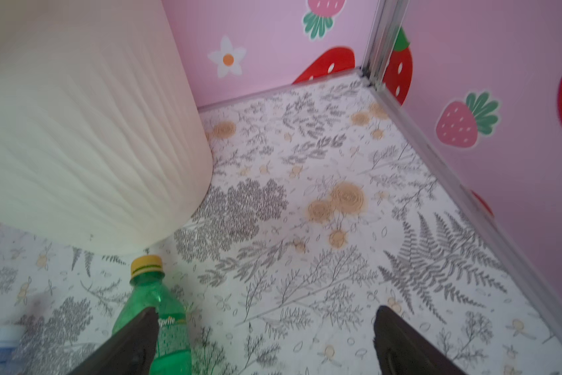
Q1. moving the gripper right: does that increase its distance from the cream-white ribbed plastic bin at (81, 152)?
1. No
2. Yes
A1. 2

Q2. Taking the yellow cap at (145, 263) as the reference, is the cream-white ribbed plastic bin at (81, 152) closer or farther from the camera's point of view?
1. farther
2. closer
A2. 2

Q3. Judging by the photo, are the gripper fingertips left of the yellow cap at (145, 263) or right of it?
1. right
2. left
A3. 1

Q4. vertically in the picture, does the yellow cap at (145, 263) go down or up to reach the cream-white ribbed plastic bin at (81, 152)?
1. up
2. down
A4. 1

